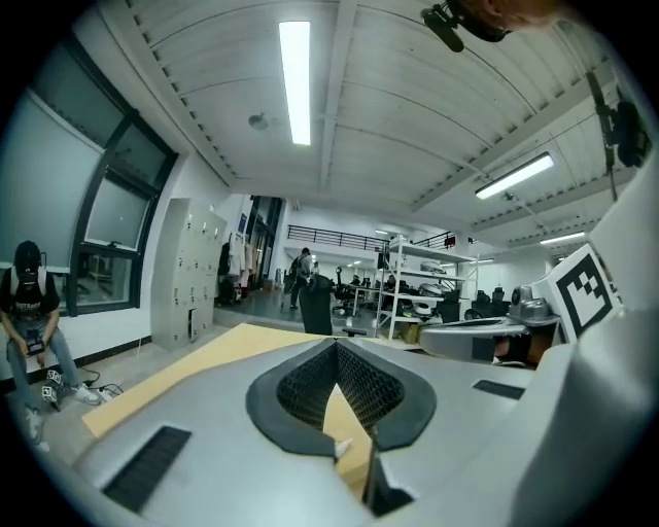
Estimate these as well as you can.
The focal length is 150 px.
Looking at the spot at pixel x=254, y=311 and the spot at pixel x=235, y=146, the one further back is the spot at pixel x=254, y=311.
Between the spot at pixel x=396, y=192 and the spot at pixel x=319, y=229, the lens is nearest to the spot at pixel x=396, y=192.
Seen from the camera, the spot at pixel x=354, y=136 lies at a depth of 1.58 meters.
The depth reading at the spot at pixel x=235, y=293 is 2.90 meters.
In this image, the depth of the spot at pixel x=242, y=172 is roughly 2.43 meters.
